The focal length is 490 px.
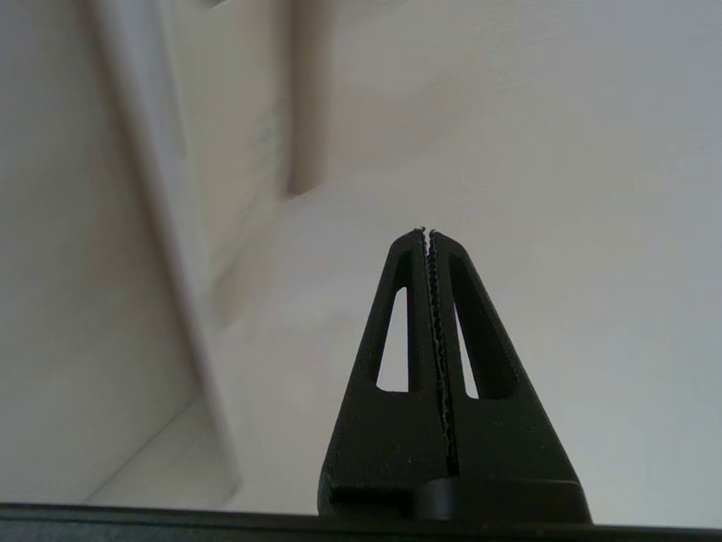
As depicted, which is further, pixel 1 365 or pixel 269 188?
pixel 1 365

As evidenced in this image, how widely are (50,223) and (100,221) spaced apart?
6.9 cm

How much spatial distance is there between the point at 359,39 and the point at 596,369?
0.179 m

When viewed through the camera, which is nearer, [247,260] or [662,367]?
[662,367]

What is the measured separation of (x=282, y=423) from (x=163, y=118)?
1.001 ft

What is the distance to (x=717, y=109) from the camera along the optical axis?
0.433ft

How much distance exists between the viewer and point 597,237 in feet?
0.582

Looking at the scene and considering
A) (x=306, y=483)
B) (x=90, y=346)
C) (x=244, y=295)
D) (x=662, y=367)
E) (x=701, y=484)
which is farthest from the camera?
(x=90, y=346)

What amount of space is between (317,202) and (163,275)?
65.4 cm

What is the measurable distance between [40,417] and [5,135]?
1.429ft

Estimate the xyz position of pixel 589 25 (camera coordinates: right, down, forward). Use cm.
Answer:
(6.8, -7.3, 14.1)

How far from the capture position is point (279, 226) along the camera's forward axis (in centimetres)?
27.5

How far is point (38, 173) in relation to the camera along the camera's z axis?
57.0cm

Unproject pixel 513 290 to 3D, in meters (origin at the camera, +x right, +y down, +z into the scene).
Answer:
(0.069, 0.009, 0.217)

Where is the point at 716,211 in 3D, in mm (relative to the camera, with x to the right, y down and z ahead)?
(114, -19, 150)

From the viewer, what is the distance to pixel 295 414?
0.433 m

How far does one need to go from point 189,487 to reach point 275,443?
0.547 meters

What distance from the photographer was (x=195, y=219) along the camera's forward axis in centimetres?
30.9

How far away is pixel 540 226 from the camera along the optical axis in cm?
18.7

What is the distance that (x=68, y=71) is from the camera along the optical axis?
21.54 inches

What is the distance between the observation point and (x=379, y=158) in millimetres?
213

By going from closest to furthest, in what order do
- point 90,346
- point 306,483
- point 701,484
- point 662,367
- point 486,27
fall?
point 486,27 → point 662,367 → point 701,484 → point 306,483 → point 90,346
